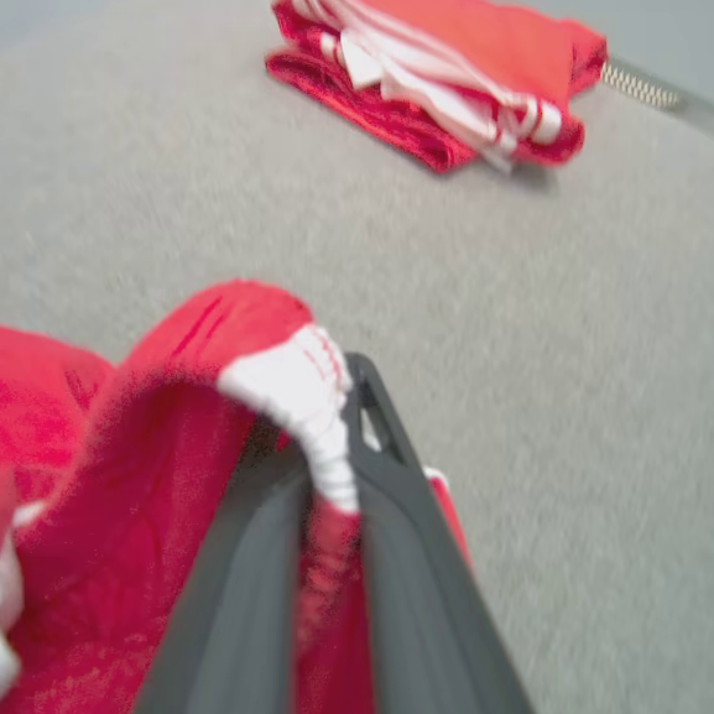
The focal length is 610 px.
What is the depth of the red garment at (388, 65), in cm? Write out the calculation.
True size ~ 16.5 cm
Edge pixels: (285, 38), (570, 113)
Size in pixels = sqrt((570 - 285)**2 + (113 - 38)**2) = 295 px
Distance = focal length * true size / size in pixels = 610 * 16.5 / 295 = 34.1 cm
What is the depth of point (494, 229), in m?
0.304
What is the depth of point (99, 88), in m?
0.326
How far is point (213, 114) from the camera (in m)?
0.321
